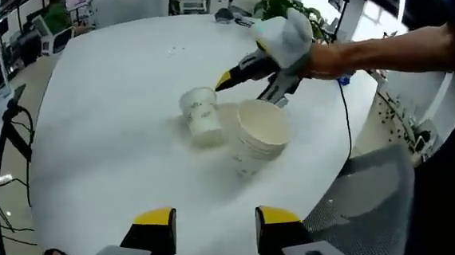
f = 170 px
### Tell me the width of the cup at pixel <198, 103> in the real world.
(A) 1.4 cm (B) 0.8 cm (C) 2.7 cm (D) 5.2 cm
(D) 5.2 cm

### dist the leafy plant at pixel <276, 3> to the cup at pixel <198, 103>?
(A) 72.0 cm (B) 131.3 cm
(A) 72.0 cm

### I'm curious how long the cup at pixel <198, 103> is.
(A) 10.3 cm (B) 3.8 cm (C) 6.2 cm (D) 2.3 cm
(A) 10.3 cm

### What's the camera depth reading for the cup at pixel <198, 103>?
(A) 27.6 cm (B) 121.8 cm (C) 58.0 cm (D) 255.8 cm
(A) 27.6 cm

